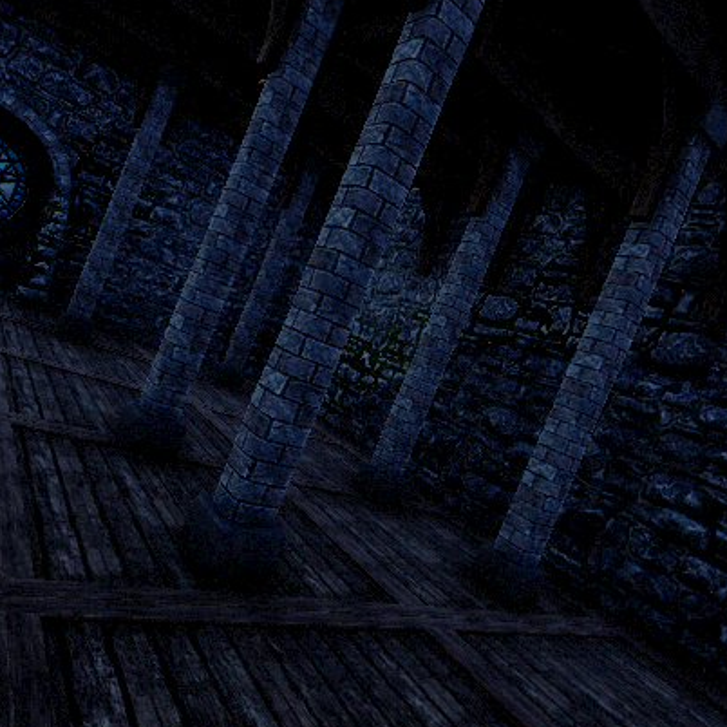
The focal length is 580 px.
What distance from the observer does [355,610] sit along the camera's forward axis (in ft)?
13.8

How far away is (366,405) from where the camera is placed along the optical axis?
41.7 ft

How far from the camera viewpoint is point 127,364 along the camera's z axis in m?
10.7

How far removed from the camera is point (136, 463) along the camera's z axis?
5.58m

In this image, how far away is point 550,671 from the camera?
4.57 metres

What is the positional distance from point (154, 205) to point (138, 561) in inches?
466

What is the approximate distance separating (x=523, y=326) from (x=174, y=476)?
21.9 ft

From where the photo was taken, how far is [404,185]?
407 centimetres

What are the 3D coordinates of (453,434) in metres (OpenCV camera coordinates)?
(1.58, 1.26, 10.04)

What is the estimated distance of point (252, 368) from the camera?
16196 mm

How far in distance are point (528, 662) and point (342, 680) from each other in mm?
2022

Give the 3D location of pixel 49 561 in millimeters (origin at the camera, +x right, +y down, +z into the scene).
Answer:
(-1813, 1152, 3359)

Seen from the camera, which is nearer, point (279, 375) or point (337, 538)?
point (279, 375)

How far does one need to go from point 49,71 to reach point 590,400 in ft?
41.4

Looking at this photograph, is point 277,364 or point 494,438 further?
point 494,438

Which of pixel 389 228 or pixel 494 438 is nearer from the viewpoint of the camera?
pixel 389 228

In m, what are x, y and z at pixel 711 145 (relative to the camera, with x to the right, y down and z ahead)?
(3.57, -2.22, 5.91)

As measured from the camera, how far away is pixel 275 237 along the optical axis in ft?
42.4

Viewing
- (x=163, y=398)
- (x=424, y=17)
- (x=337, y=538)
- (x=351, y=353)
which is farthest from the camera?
(x=351, y=353)

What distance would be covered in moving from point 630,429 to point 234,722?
646cm

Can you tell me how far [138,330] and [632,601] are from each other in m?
12.1

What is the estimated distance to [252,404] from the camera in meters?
4.15

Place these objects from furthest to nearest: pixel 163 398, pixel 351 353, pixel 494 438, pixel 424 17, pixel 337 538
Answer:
pixel 351 353 > pixel 494 438 > pixel 163 398 > pixel 337 538 > pixel 424 17
